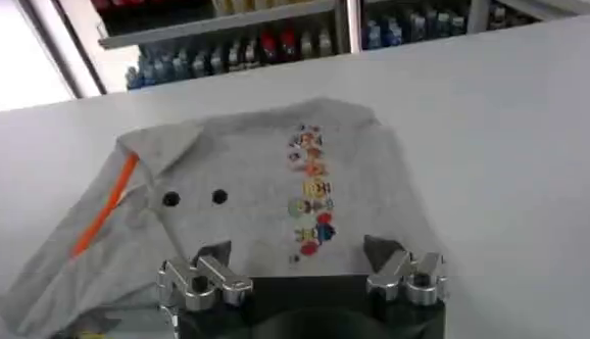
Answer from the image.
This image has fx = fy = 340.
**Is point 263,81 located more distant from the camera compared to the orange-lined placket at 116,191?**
yes

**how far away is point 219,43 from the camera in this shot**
149.2 cm

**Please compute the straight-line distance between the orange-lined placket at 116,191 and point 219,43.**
133.0 cm

